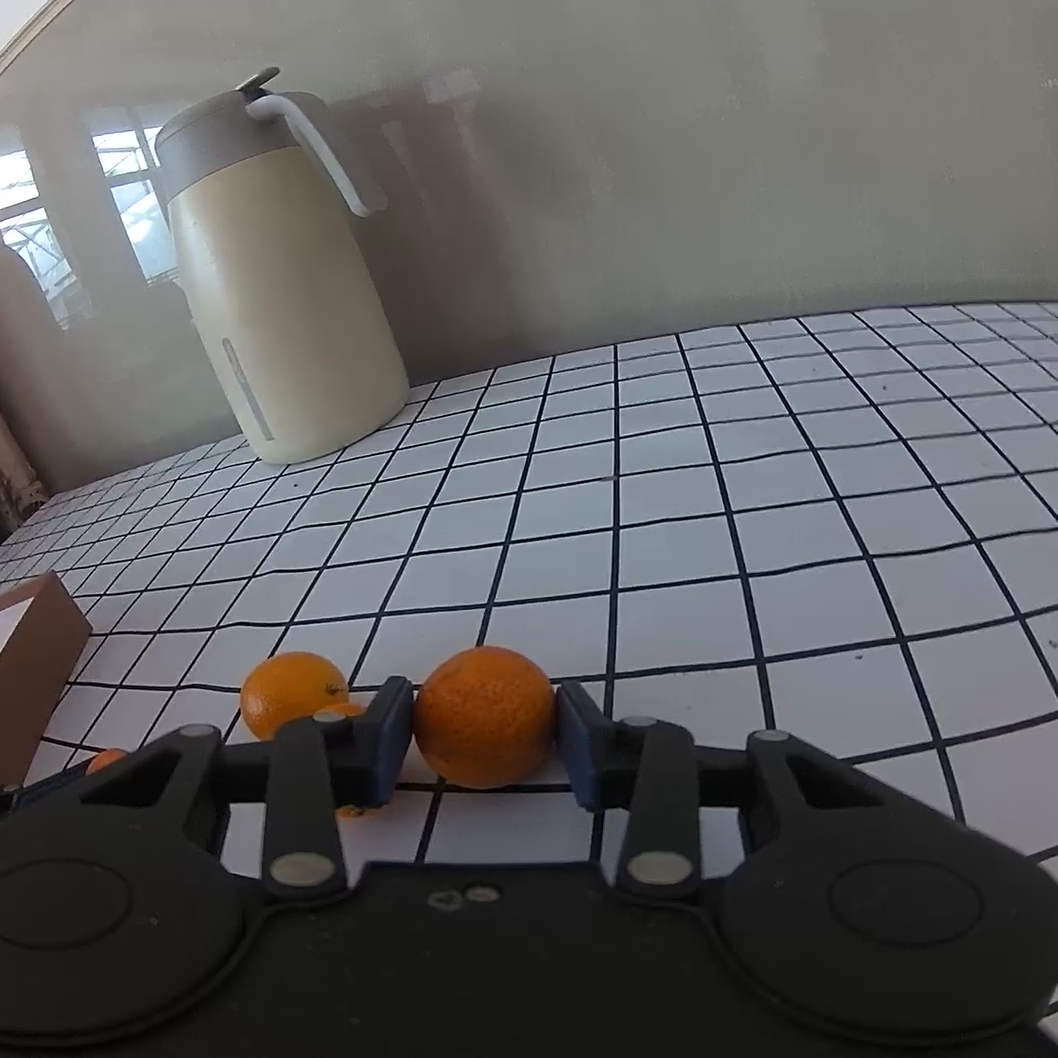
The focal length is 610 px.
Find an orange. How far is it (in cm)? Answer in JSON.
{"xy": [482, 714], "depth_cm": 12.9}
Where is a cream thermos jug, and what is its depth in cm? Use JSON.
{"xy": [287, 313], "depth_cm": 35.7}
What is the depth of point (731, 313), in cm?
41.8
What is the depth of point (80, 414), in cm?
60.8
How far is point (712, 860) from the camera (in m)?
0.118
